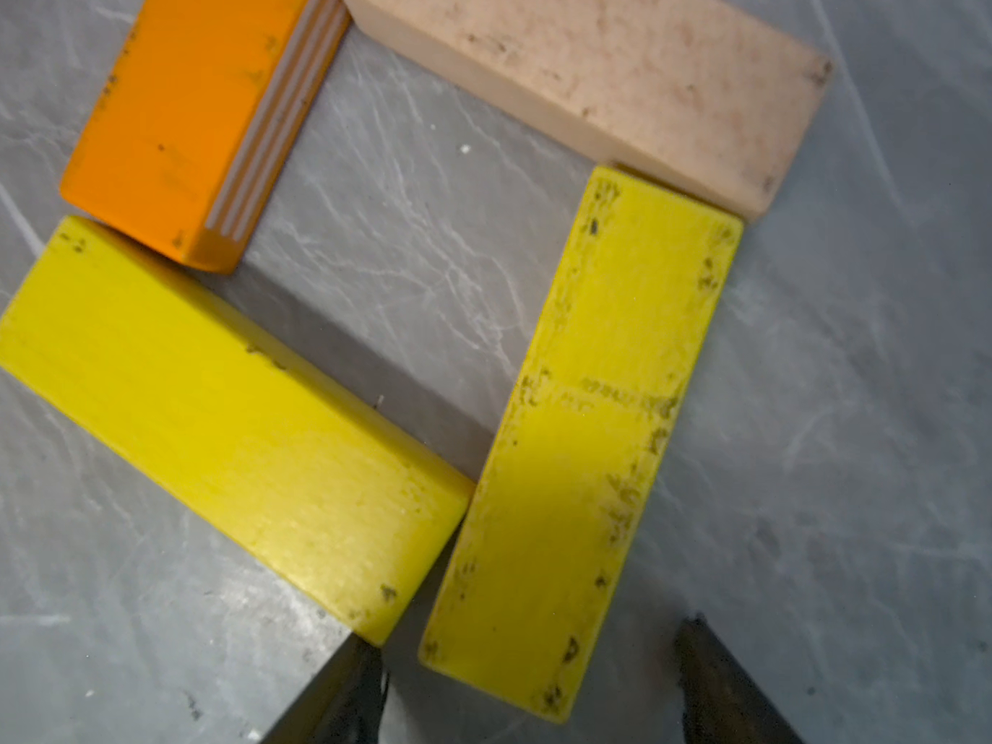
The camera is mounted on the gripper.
> You're looking through the wrist camera. How would you move to aim straight at the orange block at (192, 100)? (Unit: cm) No need to be exact. Return JSON. Count right and up as positive.
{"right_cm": -6, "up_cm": 9}
> You're looking through the wrist camera. How would you move to aim straight at the pale wood block at (589, 70)? (Unit: cm) No need to be exact. Return JSON. Use signs: + is right and up.
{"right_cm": 1, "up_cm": 9}
> You're looking through the wrist camera. How would you move to aim straight at the bottom yellow block at (230, 414)? (Unit: cm) No need to be exact. Return JSON. Positive means right and up.
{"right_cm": -6, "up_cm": 4}
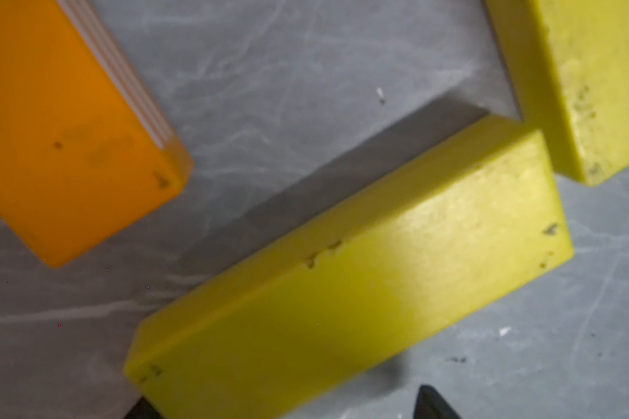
> You're looking through the wrist camera. How would you move to aim straight at the short-looking yellow block at (349, 284)? (Unit: cm) No need to be exact. Return JSON. Positive means right and up.
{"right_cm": 1, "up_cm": 4}
> You're looking through the wrist camera. How would you move to aim straight at the long yellow block at (605, 10)? (Unit: cm) No need to be exact. Return JSON. Positive means right and up.
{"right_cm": 5, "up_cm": 9}
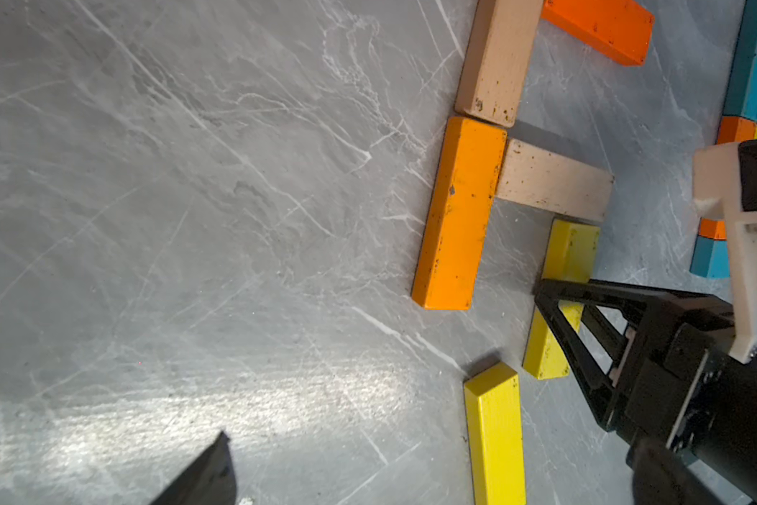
> You're looking through the wrist camera. How would you move to aim straight at the blue block at (753, 55)? (Unit: cm) No need to be exact. Return JSON. Positive means right and up.
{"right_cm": 24, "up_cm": 1}
> You're looking through the wrist camera. How would you move to aim straight at the red-orange block at (597, 6)? (Unit: cm) No need to be exact. Return JSON. Positive means right and up.
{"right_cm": 9, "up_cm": 6}
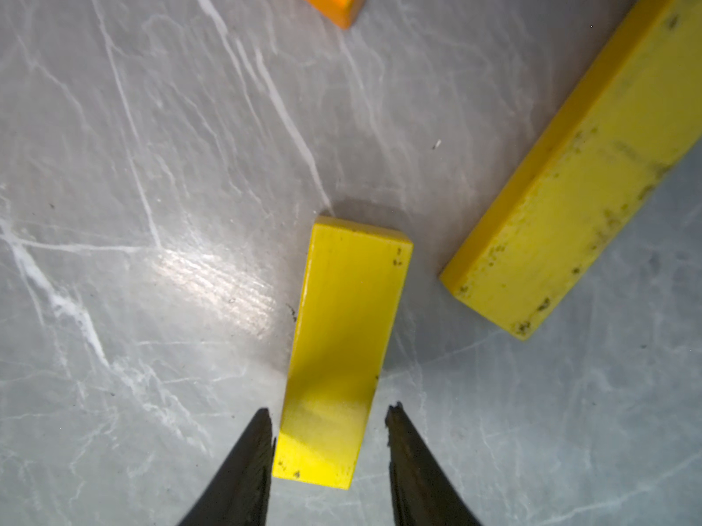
> You're looking through the wrist camera. How would you move to aim straight at the yellow block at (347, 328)? (Unit: cm) No need to be exact. Return JSON. Count right and up as positive.
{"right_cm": 0, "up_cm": 3}
